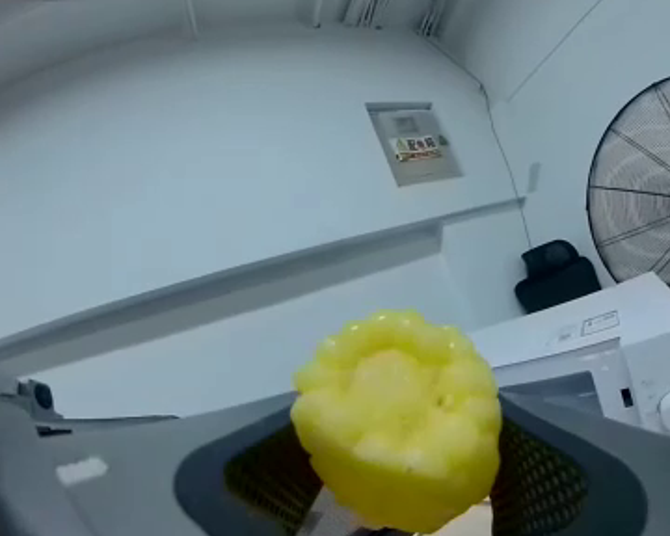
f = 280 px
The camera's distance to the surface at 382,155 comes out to one hundred thirty-four centimetres.
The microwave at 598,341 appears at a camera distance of twenty-one centimetres.
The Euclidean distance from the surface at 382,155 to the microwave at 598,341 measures one hundred thirty centimetres.
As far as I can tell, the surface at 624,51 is sixty-three centimetres from the camera.
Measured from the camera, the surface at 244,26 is one hundred forty-seven centimetres away.
